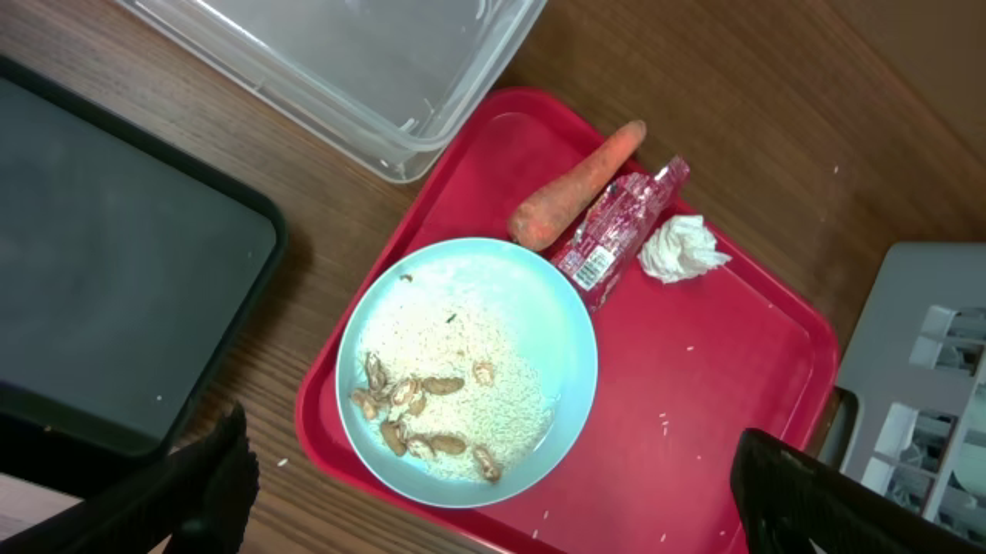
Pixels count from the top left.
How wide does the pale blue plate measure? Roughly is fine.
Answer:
For the pale blue plate, the width is 184 mm.
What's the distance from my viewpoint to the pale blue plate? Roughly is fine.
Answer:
Relative to the camera, the pale blue plate sits at a depth of 364 mm.
